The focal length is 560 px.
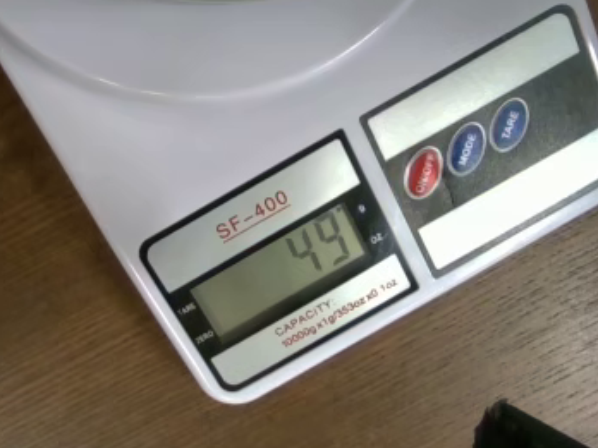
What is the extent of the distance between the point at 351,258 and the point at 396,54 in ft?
0.197

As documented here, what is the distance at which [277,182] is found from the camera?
16.1 centimetres

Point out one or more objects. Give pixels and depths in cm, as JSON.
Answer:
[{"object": "scale", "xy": [533, 78], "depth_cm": 17.3}]

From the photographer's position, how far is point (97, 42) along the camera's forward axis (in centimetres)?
13.5

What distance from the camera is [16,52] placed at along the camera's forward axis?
0.458ft

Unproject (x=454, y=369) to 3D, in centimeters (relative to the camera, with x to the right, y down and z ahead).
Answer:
(5.3, 5.1, 20.2)

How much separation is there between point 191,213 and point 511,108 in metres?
0.099

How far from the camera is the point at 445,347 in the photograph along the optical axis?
0.656ft

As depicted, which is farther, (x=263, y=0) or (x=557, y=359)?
(x=557, y=359)

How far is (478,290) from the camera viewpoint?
0.656 feet

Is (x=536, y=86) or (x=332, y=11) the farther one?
(x=536, y=86)

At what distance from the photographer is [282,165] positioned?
0.161 metres

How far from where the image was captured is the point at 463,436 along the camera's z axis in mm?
205

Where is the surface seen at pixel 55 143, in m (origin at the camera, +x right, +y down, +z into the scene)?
(-0.067, -0.022, 0.146)

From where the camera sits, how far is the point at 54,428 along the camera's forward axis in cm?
17.8

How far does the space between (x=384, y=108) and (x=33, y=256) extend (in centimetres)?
11.8

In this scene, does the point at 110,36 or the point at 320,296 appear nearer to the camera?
the point at 110,36

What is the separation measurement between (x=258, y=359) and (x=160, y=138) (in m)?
0.073
